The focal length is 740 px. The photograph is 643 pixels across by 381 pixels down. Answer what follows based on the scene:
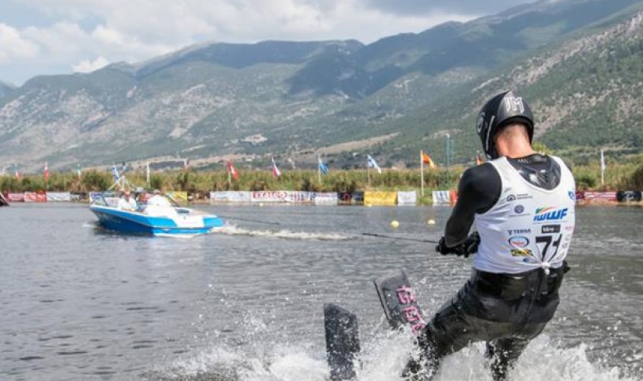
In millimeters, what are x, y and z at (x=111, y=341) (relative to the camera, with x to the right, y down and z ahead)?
(-3554, 2563, 12687)

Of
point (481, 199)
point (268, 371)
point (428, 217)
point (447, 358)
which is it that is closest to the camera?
point (481, 199)

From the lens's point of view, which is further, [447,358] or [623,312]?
[623,312]

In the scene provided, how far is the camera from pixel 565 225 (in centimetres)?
556

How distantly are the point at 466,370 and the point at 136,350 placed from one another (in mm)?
6820

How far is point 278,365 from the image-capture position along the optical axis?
1054 cm

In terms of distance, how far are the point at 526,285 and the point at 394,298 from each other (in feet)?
8.08

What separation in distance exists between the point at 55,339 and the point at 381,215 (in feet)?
165

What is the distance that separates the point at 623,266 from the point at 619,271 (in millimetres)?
1281

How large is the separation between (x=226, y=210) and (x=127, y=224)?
31754 millimetres

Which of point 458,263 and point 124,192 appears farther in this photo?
point 124,192

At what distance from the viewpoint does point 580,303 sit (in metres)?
16.8

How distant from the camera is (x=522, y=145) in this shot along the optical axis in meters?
5.64

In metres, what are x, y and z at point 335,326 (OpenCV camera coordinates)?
(0.17, 1.56, 8.47)

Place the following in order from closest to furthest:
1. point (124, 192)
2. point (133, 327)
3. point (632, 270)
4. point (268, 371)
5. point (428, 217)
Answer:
1. point (268, 371)
2. point (133, 327)
3. point (632, 270)
4. point (124, 192)
5. point (428, 217)

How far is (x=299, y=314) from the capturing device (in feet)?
50.5

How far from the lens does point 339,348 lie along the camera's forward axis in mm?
8364

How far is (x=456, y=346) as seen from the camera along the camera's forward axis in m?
6.23

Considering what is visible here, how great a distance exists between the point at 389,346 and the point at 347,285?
40.6 feet

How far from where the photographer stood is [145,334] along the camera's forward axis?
13.4 m

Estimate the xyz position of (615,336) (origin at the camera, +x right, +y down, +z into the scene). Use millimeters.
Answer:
(5236, 2595, 13017)

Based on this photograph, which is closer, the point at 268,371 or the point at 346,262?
the point at 268,371

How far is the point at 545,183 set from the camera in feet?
17.9
